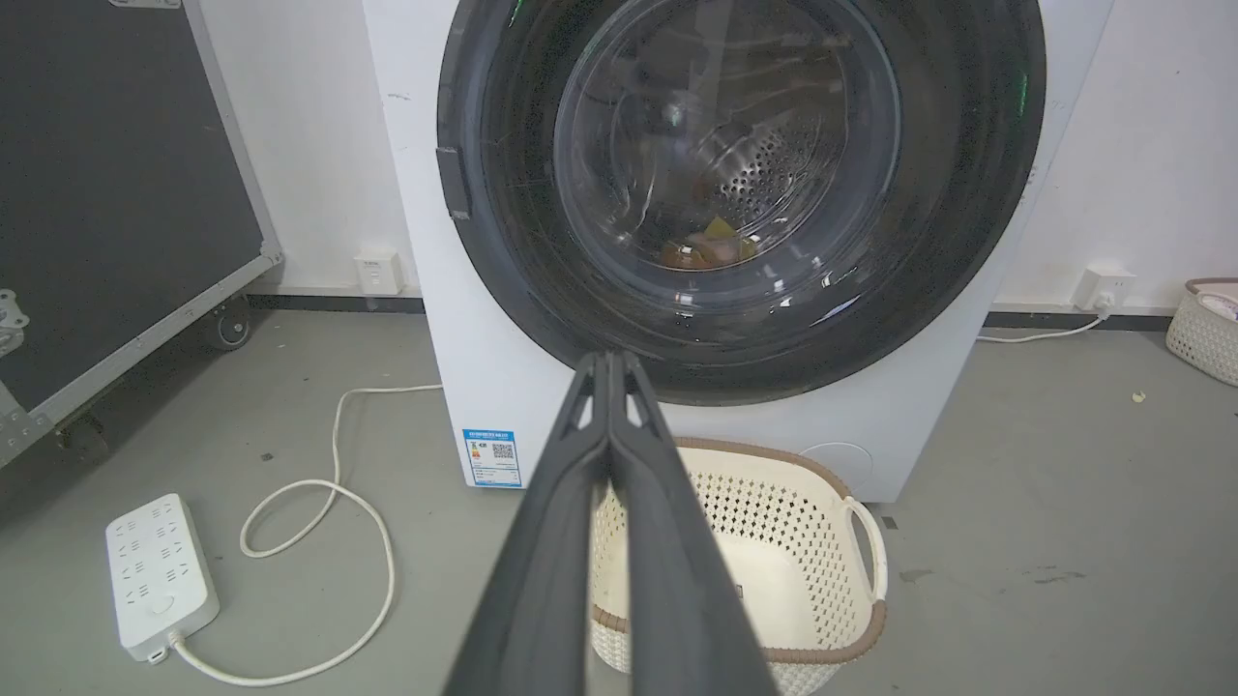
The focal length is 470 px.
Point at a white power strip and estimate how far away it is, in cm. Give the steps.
Position in the image: (161, 578)
Opposite edges: (114, 594), (205, 564)
Span in pixels = √((205 - 114)² + (594 - 564)²) = 96 px
Actual span ≈ 11.1 cm
Depth = focal length × actual span / span in pixels = 470 × 11.1 / 96 = 54.3 cm
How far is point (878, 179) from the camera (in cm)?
43.0
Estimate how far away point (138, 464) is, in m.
0.769
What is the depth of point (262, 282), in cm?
117.7
